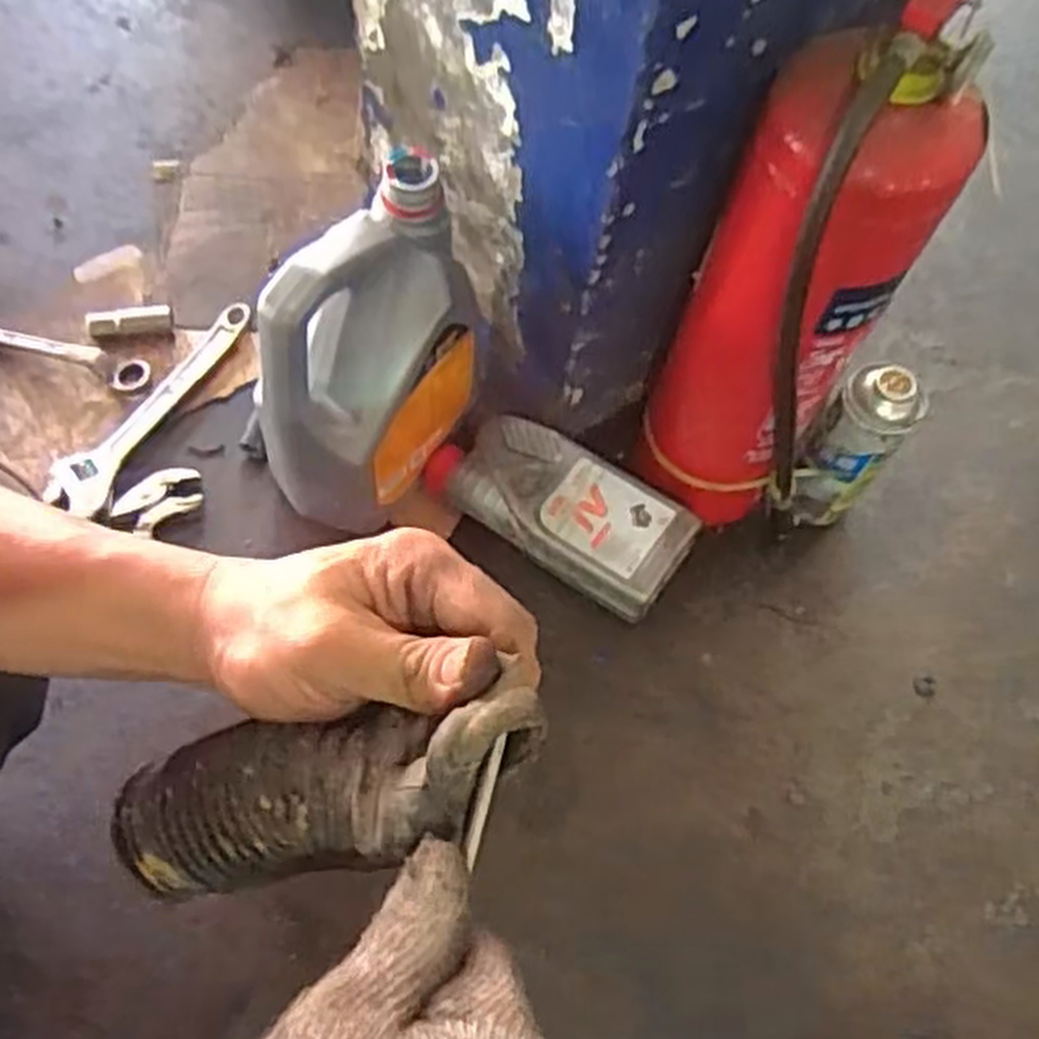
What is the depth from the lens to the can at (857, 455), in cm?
82.7
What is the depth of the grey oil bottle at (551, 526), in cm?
85.3
